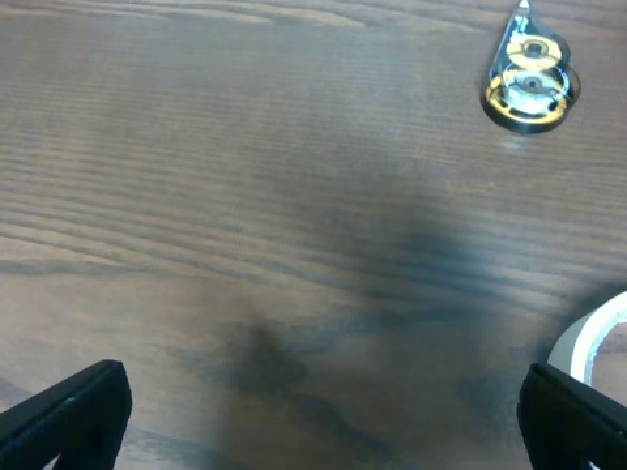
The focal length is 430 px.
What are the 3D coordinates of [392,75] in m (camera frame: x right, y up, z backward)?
(0.046, 0.094, -0.248)

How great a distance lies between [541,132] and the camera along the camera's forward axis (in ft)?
0.722

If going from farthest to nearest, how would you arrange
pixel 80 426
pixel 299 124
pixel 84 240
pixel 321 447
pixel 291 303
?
pixel 299 124, pixel 84 240, pixel 291 303, pixel 321 447, pixel 80 426

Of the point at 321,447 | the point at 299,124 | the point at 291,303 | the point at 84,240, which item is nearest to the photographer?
the point at 321,447

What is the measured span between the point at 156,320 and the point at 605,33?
30.0 cm

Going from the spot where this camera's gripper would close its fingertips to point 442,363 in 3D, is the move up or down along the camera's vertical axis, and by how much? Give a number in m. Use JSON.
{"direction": "down", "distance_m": 0.019}

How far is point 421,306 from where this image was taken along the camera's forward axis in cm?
18.4

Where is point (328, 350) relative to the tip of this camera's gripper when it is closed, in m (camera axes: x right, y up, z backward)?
(0.006, -0.015, -0.084)

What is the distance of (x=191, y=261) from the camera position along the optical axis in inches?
8.02

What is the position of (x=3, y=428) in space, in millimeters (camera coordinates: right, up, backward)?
(-47, -29, -64)

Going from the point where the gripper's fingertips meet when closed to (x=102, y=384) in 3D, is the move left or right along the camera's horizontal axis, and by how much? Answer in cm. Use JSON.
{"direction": "left", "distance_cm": 4.4}

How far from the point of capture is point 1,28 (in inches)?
11.89

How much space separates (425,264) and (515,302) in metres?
0.041

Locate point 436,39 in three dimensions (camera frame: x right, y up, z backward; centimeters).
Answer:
(7.6, 12.0, -25.9)

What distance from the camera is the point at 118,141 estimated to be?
0.797 ft

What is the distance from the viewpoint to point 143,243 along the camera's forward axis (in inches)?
8.29

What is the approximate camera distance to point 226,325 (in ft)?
0.616

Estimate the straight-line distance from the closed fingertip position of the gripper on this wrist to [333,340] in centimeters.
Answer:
8.7

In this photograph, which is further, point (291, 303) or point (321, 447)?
point (291, 303)

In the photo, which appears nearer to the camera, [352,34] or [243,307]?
[243,307]

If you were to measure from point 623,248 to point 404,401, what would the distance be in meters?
0.122

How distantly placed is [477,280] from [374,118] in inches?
4.12

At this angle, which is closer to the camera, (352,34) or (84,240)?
(84,240)

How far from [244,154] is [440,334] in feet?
0.444

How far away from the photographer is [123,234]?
8.43 inches

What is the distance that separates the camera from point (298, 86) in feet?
0.822

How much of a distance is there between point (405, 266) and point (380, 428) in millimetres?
69
